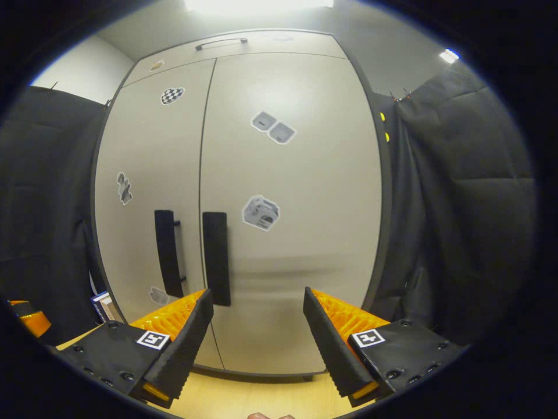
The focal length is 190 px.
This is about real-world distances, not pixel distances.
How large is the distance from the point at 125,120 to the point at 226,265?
1.292 ft

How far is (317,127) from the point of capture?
227 mm

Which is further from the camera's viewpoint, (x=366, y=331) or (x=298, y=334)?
(x=298, y=334)

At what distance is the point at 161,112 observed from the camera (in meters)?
0.233

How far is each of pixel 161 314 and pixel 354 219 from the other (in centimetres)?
23.8

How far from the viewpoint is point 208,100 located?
0.743 feet

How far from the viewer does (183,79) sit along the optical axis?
22.7cm

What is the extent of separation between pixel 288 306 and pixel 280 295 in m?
0.028

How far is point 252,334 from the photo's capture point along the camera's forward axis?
24.8 centimetres

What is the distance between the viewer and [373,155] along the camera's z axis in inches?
8.95

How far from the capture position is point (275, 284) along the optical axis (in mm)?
240

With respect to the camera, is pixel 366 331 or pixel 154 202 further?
pixel 154 202

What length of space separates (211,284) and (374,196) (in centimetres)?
24.8

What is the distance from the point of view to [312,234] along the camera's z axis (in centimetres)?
23.5

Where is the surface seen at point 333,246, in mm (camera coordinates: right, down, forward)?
(74, 55, 236)

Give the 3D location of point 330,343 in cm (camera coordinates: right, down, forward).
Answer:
(3.2, 8.2, 7.5)

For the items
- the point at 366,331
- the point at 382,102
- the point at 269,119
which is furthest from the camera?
the point at 382,102

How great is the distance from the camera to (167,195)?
0.237 meters

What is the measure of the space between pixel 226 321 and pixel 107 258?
31.9 centimetres

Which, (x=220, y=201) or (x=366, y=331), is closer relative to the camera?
(x=366, y=331)

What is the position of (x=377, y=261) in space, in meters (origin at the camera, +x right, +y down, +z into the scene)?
(0.147, 0.084, 0.237)

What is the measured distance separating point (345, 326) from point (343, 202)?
17.6cm

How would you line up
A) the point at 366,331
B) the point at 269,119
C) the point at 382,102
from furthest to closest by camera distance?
the point at 382,102, the point at 269,119, the point at 366,331
